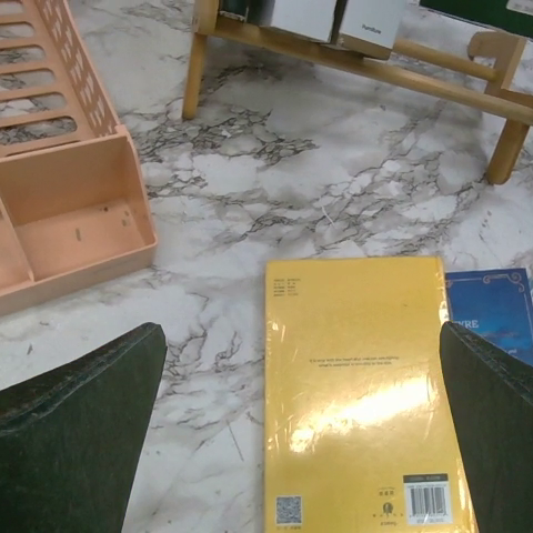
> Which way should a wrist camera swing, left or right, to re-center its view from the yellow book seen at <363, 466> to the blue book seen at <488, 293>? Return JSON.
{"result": "right"}
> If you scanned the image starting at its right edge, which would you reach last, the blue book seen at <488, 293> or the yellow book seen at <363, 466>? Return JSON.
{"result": "the yellow book"}
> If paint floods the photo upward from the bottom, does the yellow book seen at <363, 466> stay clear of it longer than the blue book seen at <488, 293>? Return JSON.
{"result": "no"}
